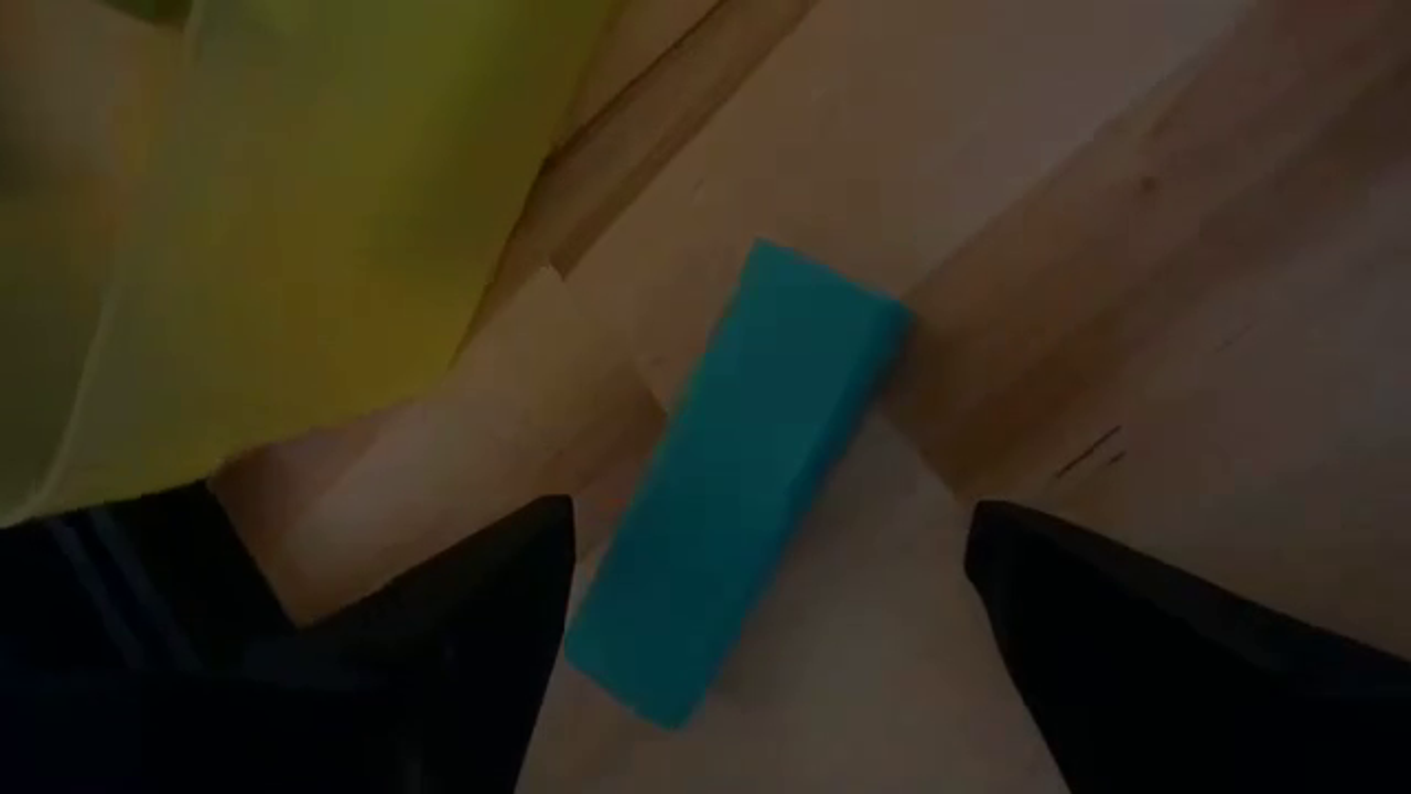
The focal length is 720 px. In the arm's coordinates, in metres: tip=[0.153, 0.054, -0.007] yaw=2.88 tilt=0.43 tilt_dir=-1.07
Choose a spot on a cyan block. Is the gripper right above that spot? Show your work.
Cyan block: at (739, 508)
Spot straight below the gripper: (776, 528)
Gap right in the picture ≈ -0.004 m
Gap up in the picture ≈ 0.003 m
Picture right, in the arm's axes = (cos(yaw), sin(yaw)) = (cos(2.88), sin(2.88)) = (-0.966, 0.259)
Picture up, in the arm's axes = (-sin(yaw), cos(yaw)) = (-0.259, -0.966)
Move = gap right * picture right + gap up * picture up = -0.004 * (-0.966, 0.259) + 0.003 * (-0.259, -0.966) = (0.003, -0.004) m
Goal = tip + move = (0.153, 0.054) + (0.003, -0.004) = (0.156, 0.050) m
Distance to move = sqrt(0.003^2 + (-0.004)^2) = 0.005 m
Lined up (within 0.02 m)? 0.005 < 0.02, so yes
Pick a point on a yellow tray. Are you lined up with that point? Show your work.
Yellow tray: at (289, 221)
Spot straight below the gripper: (776, 528)
Gap right in the picture ≈ -0.054 m
Gap up in the picture ≈ 0.043 m
Picture right, in the arm's axes = (cos(yaw), sin(yaw)) = (cos(2.88), sin(2.88)) = (-0.966, 0.259)
Picture up, in the arm's axes = (-sin(yaw), cos(yaw)) = (-0.259, -0.966)
Move = gap right * picture right + gap up * picture up = -0.054 * (-0.966, 0.259) + 0.043 * (-0.259, -0.966) = (0.041, -0.056) m
Goal = tip + move = (0.153, 0.054) + (0.041, -0.056) = (0.194, -0.002) m
Distance to move = sqrt(0.041^2 + (-0.056)^2) = 0.069 m
Lined up (within 0.02 m)? 0.069 >= 0.02, so no
